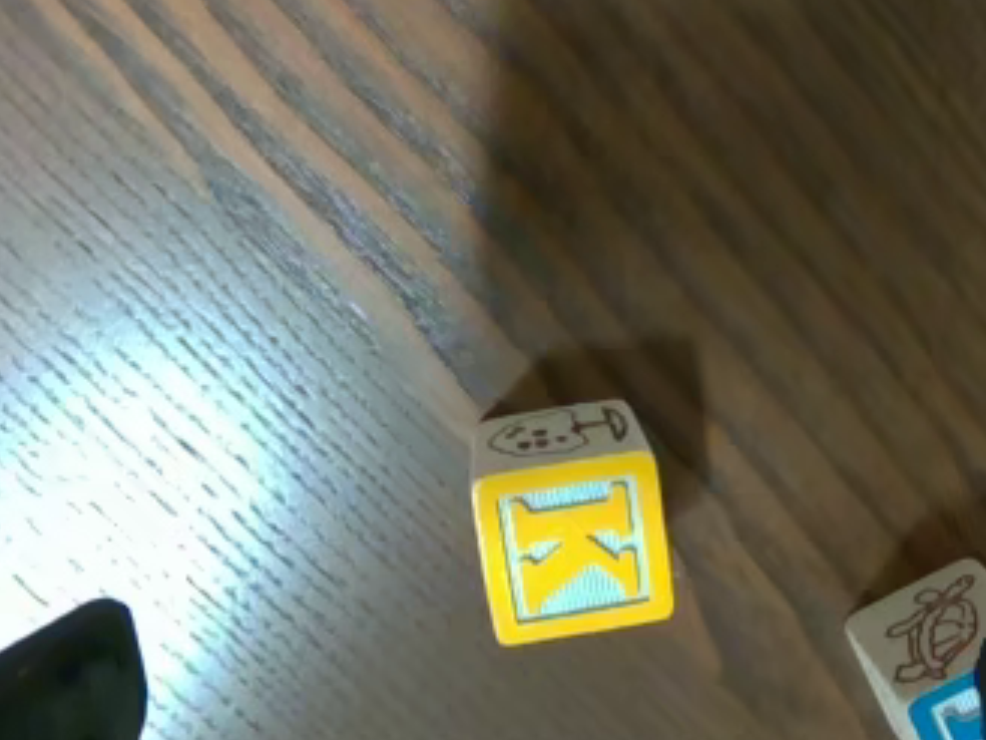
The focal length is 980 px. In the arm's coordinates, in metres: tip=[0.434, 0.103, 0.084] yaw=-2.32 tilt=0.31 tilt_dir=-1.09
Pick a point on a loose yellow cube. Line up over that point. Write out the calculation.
Loose yellow cube: at (572, 558)
Spot straight below the gripper: (507, 458)
Error right in the image ≈ 0.010 m
Error up in the image ≈ -0.015 m
Image right, in the arm's axes = (cos(yaw), sin(yaw)) = (cos(-2.32), sin(-2.32)) = (-0.681, -0.732)
Image up, in the arm's axes = (-sin(yaw), cos(yaw)) = (0.732, -0.681)
Move = error right · image right + error up · image up = 0.010 · (-0.681, -0.732) + (-0.015) · (0.732, -0.681) = (-0.018, 0.003) m
Target = tip + move = (0.434, 0.103) + (-0.018, 0.003) = (0.416, 0.106) m
Distance to move = √((-0.018)² + 0.003²) = 0.018 m
Lined up before moving (within 0.02 m)? 0.018 < 0.02, so yes
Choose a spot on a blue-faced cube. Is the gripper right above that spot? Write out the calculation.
Blue-faced cube: at (945, 693)
Spot straight below the gripper: (507, 458)
Error right in the image ≈ 0.076 m
Error up in the image ≈ -0.043 m
Image right, in the arm's axes = (cos(yaw), sin(yaw)) = (cos(-2.32), sin(-2.32)) = (-0.681, -0.732)
Image up, in the arm's axes = (-sin(yaw), cos(yaw)) = (0.732, -0.681)
Move = error right · image right + error up · image up = 0.076 · (-0.681, -0.732) + (-0.043) · (0.732, -0.681) = (-0.083, -0.026) m
Target = tip + move = (0.434, 0.103) + (-0.083, -0.026) = (0.351, 0.077) m
Distance to move = √((-0.083)² + (-0.026)²) = 0.087 m
Lined up (within 0.02 m)? 0.087 ≥ 0.02, so no
